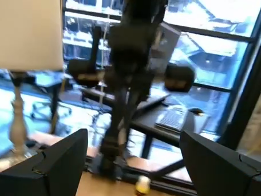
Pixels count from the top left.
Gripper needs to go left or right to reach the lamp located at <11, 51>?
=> Left
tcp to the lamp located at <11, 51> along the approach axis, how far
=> 13.2 in
